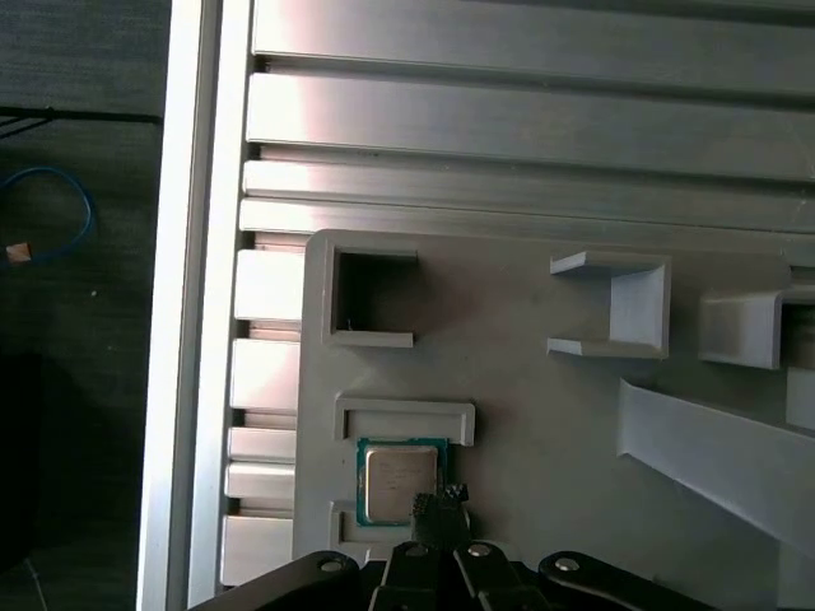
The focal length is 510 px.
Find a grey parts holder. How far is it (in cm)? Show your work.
Pixel: (641, 276)
Edges: (607, 357), (611, 252)
Span in pixels = sqrt((611 - 607)^2 + (357 - 252)^2) = 105 px
Physical span ≈ 3.8 cm
Depth = focal length * physical span / span in pixels = 510 * 3.8 / 105 = 18.5 cm
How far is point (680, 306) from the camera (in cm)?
22.4
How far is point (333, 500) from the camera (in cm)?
21.7
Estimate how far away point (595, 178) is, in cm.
23.1
